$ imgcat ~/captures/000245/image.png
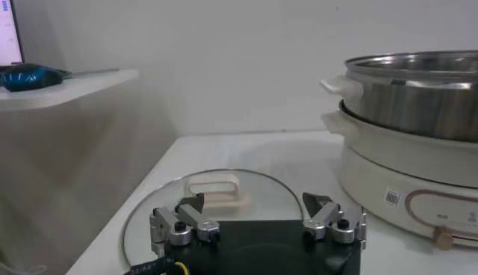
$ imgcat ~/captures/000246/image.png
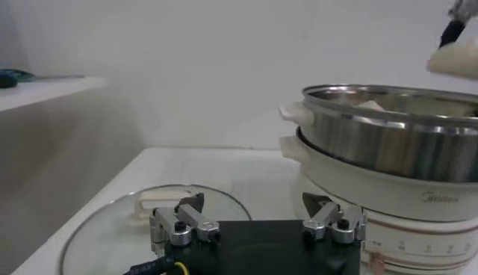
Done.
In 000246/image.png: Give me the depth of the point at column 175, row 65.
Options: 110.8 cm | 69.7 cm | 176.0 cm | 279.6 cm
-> 69.7 cm
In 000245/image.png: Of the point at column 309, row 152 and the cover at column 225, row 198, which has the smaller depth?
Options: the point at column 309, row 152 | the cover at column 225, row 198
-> the cover at column 225, row 198
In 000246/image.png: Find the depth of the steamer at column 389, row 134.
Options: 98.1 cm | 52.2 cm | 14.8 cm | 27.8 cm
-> 27.8 cm
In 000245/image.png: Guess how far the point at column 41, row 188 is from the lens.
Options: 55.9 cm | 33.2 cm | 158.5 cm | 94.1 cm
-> 94.1 cm
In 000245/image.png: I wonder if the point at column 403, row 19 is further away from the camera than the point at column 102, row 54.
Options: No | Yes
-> No
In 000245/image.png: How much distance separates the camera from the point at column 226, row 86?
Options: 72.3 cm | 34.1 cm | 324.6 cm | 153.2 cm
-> 72.3 cm
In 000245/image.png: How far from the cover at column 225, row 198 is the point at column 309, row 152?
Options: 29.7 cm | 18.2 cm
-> 29.7 cm
